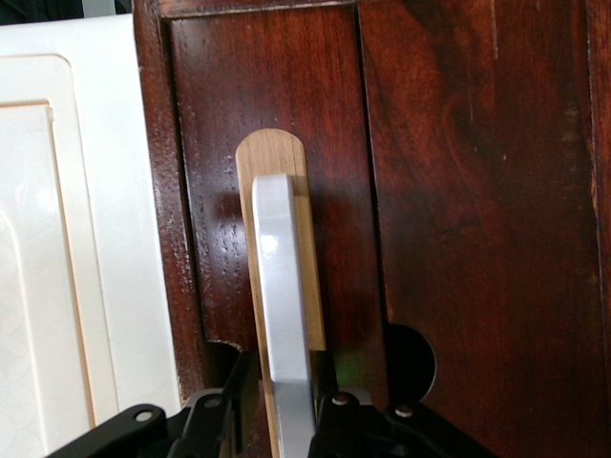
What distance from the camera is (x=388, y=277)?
16.1 cm

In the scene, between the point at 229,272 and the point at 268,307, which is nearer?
the point at 268,307

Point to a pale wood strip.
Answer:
(275, 168)

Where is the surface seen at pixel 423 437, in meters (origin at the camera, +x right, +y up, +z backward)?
(0.030, -0.052, -0.094)

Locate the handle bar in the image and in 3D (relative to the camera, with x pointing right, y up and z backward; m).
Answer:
(283, 315), at (-0.009, -0.028, -0.130)

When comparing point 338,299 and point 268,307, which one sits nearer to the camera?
point 268,307

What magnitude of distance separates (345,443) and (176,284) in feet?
0.341

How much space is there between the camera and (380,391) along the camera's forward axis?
0.166m

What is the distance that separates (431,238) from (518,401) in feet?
0.278

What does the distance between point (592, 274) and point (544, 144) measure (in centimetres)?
6.1

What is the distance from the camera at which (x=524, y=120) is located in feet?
0.513

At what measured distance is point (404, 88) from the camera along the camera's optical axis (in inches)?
6.11

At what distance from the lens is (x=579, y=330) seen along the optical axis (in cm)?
16.3

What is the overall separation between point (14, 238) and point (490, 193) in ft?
0.682

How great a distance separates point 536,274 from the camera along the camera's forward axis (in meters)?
0.161

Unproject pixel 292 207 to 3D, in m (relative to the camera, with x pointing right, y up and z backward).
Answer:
(-0.005, 0.009, -0.129)

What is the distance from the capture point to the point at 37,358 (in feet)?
0.544

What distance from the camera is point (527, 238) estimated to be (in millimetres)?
160
